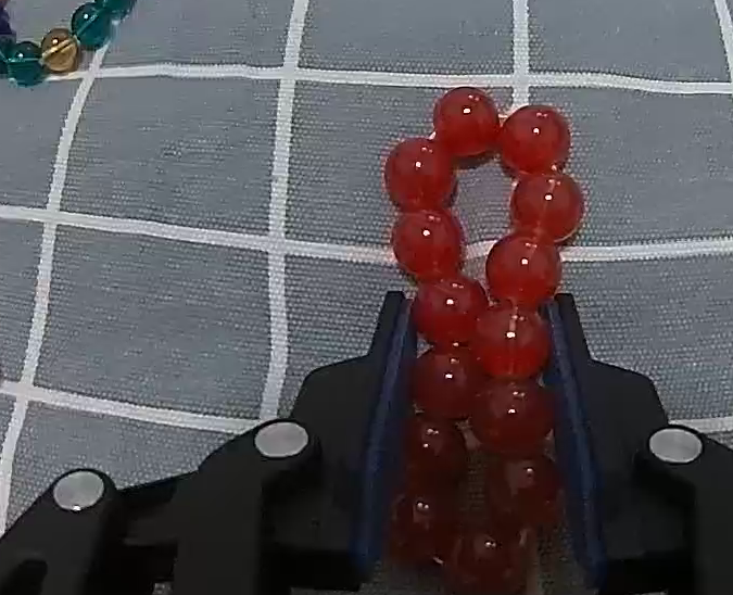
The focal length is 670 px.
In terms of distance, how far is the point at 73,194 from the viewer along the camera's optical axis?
0.132 m

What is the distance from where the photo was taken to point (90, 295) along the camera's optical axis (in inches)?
4.93

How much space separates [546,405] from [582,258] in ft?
0.102

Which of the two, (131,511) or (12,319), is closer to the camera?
(131,511)

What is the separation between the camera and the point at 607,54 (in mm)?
130

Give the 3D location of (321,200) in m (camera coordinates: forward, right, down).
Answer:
(0.128, -0.009, -0.018)

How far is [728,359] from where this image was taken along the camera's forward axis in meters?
0.110

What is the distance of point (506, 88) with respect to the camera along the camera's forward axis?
0.426ft

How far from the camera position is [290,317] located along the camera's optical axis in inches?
4.81

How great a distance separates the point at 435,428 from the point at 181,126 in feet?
0.262

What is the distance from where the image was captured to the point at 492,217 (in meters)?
0.123

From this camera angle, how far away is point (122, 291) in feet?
0.411

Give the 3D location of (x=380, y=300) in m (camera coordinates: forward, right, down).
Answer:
(0.122, 0.003, 0.000)

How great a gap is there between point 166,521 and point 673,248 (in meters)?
0.099

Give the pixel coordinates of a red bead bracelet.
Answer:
(485, 304)

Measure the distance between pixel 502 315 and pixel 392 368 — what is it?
0.077 ft

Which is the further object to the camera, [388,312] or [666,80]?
[666,80]

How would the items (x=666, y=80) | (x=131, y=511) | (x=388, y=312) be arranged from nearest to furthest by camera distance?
(x=131, y=511), (x=388, y=312), (x=666, y=80)
